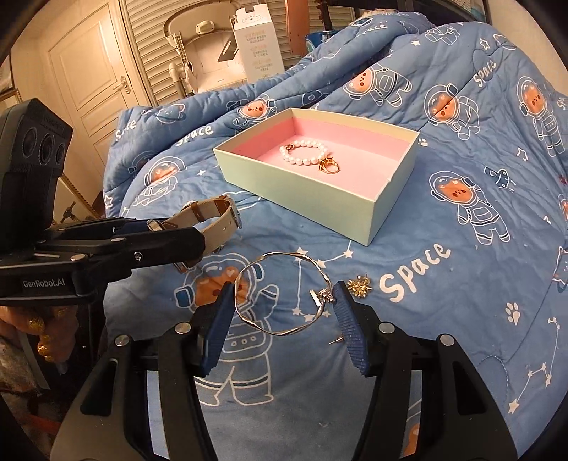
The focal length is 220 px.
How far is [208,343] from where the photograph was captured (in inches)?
2.81

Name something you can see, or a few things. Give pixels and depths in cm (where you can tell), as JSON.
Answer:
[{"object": "gold star earring", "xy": [359, 286], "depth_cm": 14.8}, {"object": "door", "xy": [88, 71]}, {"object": "white carton", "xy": [257, 46], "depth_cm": 45.4}, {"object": "small stud", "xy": [337, 340], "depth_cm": 12.4}, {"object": "twisted silver bangle", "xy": [280, 294]}]

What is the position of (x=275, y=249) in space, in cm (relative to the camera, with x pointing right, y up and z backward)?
(-0.7, -1.7, -18.5)

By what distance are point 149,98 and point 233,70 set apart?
607 mm

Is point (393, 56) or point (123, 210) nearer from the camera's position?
point (393, 56)

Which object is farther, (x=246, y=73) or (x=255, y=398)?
(x=246, y=73)

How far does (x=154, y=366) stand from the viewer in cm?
6.0

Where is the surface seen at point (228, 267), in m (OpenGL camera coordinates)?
(-0.047, -0.033, -0.178)

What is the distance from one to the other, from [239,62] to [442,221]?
55.10 inches

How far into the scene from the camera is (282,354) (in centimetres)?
12.2

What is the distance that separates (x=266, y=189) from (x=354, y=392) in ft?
0.631

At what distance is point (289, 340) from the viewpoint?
12.9 centimetres

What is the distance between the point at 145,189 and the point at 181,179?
0.066 meters

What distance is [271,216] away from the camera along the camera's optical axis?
0.213 meters

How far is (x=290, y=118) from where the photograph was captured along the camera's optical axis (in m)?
0.313

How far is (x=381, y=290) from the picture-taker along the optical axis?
0.465ft

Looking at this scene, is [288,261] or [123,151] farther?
[123,151]

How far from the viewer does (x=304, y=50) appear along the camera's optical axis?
58.5 centimetres
